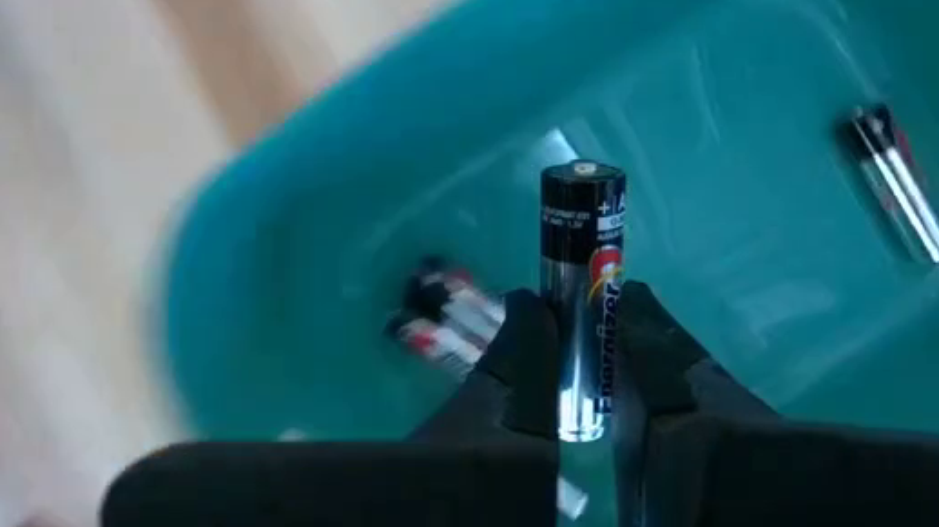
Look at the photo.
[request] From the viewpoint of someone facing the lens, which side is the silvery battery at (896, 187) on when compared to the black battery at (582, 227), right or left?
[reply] Left.
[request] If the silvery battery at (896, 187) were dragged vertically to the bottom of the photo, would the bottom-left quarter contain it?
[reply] No.
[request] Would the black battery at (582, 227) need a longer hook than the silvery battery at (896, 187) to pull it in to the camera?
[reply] No.
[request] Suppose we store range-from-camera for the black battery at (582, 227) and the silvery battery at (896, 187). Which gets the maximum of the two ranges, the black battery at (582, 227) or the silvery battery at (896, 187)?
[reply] The silvery battery.
